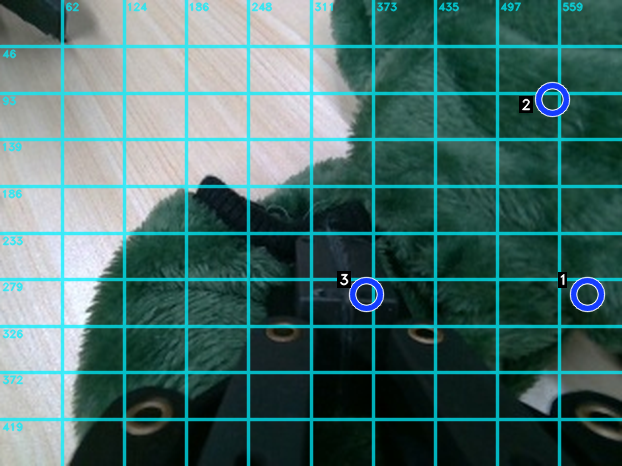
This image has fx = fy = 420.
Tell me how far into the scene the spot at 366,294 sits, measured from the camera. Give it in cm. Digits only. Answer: 7.6
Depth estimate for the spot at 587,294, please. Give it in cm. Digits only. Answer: 8.3
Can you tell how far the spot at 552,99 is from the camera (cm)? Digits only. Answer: 9.0
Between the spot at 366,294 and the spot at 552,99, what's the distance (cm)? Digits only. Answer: 5.8
